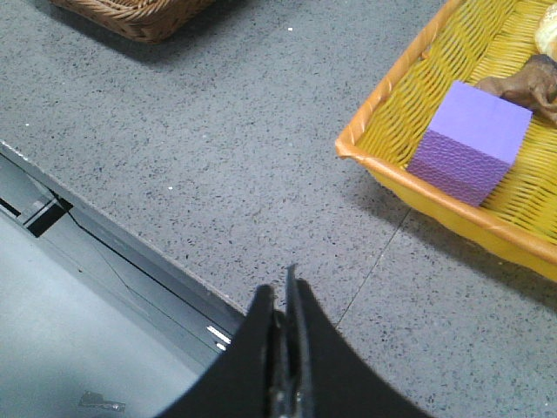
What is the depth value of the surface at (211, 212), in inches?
14 inches
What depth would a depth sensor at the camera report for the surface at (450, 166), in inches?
12 inches
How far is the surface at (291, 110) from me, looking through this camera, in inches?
16 inches
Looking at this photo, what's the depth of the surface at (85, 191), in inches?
14 inches
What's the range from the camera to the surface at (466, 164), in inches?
12 inches
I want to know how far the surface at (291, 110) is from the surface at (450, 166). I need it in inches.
7 inches
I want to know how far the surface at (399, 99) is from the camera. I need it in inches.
14 inches
